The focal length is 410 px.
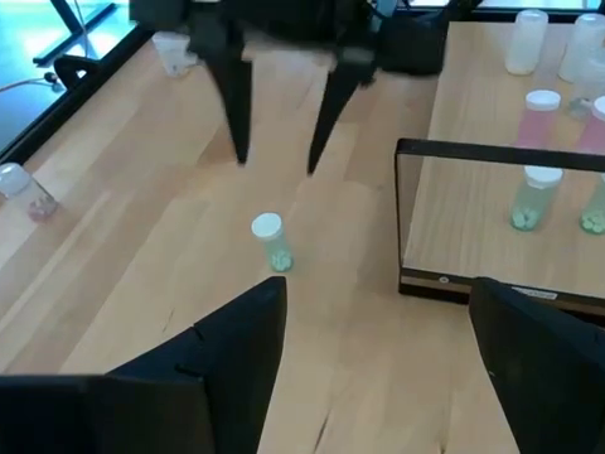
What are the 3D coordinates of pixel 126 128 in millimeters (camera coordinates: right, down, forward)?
(-245, -139, 596)

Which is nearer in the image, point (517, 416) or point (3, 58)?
point (517, 416)

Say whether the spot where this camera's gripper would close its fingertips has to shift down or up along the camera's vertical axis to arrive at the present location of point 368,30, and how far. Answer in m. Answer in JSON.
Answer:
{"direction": "up", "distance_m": 0.135}

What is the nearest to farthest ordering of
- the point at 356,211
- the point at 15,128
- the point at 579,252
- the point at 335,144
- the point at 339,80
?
the point at 339,80 → the point at 579,252 → the point at 356,211 → the point at 335,144 → the point at 15,128

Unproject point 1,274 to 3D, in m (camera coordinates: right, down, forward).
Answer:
(-0.318, 0.050, 0.460)

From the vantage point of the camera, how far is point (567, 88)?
428 millimetres

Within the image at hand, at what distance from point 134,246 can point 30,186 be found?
0.459 ft

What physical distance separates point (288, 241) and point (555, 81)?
35.3 centimetres

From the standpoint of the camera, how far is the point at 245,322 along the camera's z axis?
0.080 meters

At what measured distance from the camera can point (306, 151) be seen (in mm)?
503

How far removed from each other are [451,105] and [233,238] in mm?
281

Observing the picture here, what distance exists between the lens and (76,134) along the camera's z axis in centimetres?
60.7

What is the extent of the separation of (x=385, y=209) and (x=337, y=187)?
0.063 meters

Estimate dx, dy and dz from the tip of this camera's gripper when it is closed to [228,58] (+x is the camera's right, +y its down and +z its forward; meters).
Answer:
(-0.064, -0.122, 0.145)

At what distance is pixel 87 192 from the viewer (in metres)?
0.522

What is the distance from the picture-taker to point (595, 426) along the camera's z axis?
0.184 ft

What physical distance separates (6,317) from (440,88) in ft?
1.698

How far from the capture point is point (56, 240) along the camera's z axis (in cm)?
47.9

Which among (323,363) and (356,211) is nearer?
(323,363)

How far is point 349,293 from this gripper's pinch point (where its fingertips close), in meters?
0.269

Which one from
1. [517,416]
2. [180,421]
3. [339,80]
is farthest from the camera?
[339,80]

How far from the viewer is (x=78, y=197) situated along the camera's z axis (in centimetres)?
52.0

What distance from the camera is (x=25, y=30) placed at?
328.9 cm

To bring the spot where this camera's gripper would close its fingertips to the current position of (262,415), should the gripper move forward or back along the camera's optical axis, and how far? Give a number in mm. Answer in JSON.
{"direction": "back", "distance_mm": 18}

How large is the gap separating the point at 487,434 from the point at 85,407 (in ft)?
1.036

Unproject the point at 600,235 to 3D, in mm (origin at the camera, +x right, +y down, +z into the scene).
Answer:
(244, 7, 311)

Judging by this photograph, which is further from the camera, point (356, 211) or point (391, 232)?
point (356, 211)
